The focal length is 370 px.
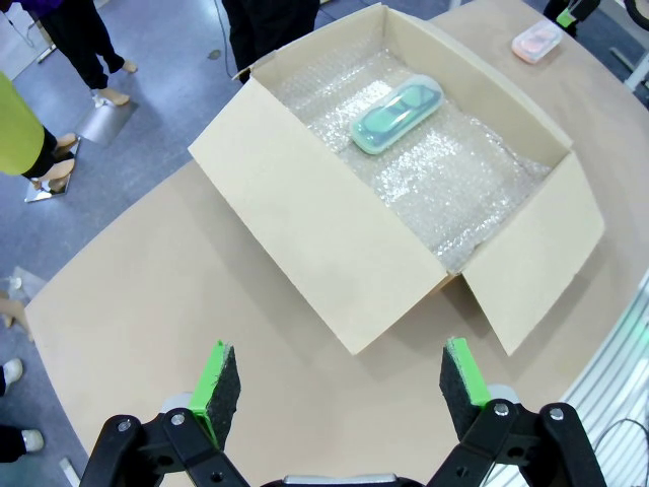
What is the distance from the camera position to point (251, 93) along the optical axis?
1.434ft

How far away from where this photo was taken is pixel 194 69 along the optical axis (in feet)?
5.821

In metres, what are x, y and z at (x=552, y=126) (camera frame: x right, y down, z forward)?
(0.305, -0.164, 0.407)

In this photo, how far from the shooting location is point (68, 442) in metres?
1.187

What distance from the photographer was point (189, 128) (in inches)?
64.65

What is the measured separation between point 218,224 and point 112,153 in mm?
1553

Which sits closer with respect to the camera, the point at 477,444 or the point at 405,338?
the point at 477,444

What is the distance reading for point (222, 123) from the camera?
1.466 feet

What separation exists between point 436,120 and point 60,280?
0.630 m

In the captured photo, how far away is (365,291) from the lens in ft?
1.204

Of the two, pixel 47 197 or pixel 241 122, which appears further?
pixel 47 197

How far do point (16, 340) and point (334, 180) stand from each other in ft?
6.256

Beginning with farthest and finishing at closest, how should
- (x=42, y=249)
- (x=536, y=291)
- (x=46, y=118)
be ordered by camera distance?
(x=46, y=118) > (x=42, y=249) > (x=536, y=291)

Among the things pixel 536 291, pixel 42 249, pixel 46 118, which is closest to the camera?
pixel 536 291

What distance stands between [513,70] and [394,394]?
0.590 metres

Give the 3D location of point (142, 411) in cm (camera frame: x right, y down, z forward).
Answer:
(-23.6, 21.1, 40.5)

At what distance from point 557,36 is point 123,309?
958 mm

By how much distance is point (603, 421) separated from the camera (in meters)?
0.407

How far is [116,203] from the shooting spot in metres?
1.533

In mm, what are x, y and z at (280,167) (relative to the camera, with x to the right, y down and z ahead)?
(-50, -92, 410)

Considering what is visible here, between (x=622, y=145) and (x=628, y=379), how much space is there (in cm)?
42.3

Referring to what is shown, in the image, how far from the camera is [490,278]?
35.1 centimetres

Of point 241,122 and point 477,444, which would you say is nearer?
point 477,444
